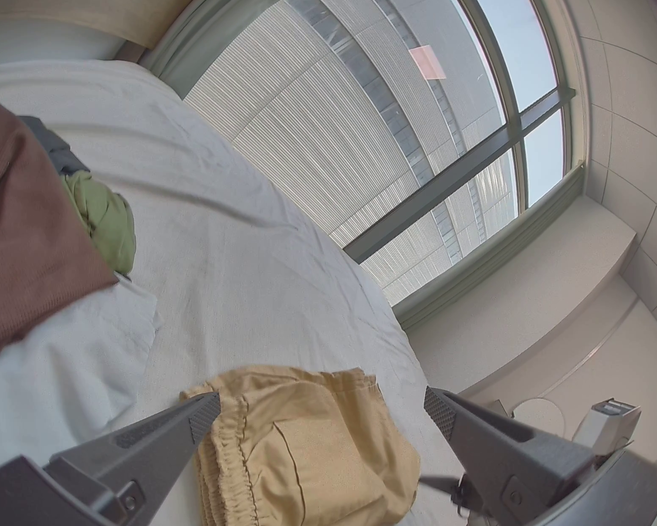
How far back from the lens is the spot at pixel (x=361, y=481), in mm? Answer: 186 millimetres
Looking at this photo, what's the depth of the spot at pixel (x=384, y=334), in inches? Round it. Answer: 34 inches
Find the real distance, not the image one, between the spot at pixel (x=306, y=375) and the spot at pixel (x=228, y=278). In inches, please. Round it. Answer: 7 inches
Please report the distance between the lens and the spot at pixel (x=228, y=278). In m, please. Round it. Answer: 0.32 metres
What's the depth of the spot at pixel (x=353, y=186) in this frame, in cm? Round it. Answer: 132 centimetres
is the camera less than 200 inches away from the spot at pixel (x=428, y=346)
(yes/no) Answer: yes
